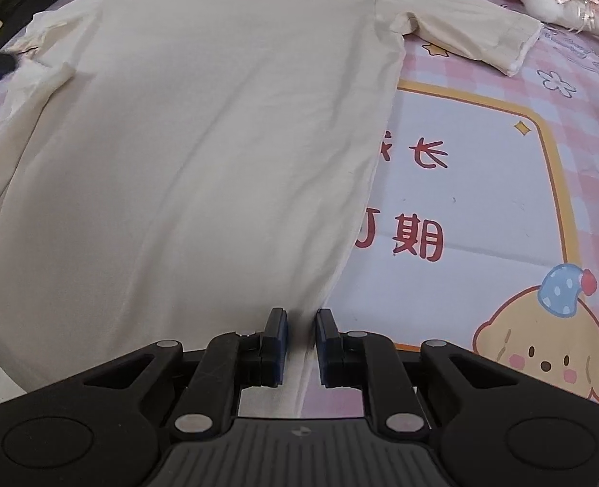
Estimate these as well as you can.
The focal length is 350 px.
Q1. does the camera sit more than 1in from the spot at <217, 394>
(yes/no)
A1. Yes.

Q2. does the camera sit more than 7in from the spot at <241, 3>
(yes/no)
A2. Yes.

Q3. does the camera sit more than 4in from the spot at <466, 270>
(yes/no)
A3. Yes.

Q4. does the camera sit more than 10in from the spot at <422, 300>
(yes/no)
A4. No.

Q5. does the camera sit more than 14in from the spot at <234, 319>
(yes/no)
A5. No.

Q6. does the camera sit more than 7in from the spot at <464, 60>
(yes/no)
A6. Yes.

